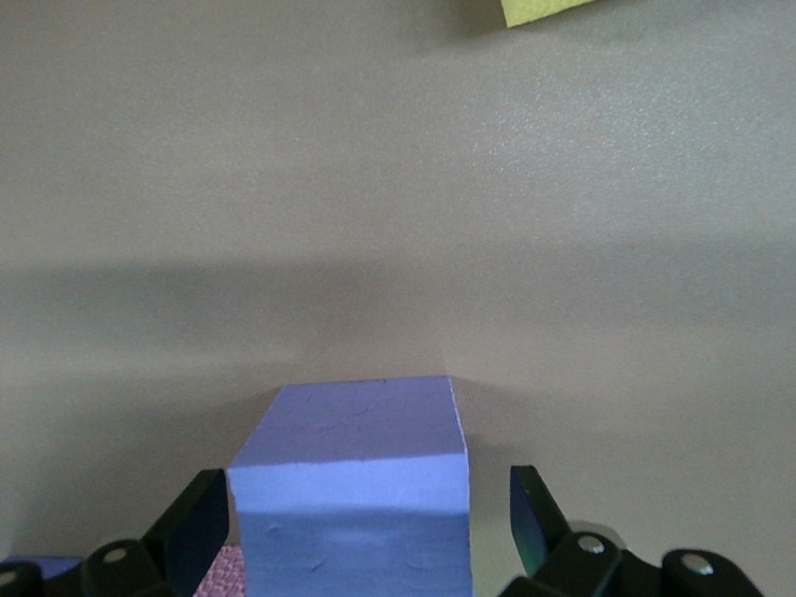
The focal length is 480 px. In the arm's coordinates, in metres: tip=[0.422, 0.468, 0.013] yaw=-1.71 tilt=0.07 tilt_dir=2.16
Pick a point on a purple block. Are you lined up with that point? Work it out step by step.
Purple block: at (355, 479)
Where the gripper would land: (369, 475)
Error right in the picture ≈ 0.001 m
Error up in the picture ≈ 0.025 m
Picture right, in the arm's axes = (cos(yaw), sin(yaw)) = (cos(-1.71), sin(-1.71)) = (-0.139, -0.990)
Picture up, in the arm's axes = (-sin(yaw), cos(yaw)) = (0.990, -0.139)
Move = error right × picture right + error up × picture up = 0.001 × (-0.139, -0.990) + 0.025 × (0.990, -0.139) = (0.025, -0.004) m
Goal = tip + move = (0.422, 0.468) + (0.025, -0.004) = (0.447, 0.464) m
Distance to move = √(0.025² + (-0.004)²) = 0.025 m
Lined up (within 0.02 m)? 0.025 ≥ 0.02, so no
